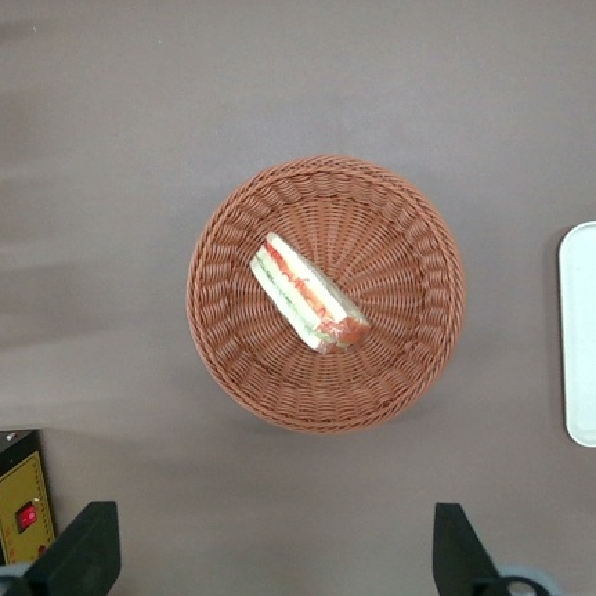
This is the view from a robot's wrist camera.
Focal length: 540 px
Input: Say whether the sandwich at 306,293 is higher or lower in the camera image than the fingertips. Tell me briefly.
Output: The sandwich at 306,293 is higher in the camera image.
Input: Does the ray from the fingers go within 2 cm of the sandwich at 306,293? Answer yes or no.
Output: No.
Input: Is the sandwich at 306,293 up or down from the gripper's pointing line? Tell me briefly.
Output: The gripper should go up.
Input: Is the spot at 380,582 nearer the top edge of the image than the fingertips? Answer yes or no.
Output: No.
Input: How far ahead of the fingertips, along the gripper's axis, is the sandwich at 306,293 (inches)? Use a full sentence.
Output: Along where the gripper points, the separation between its tips and the sandwich at 306,293 is 14.4 in.
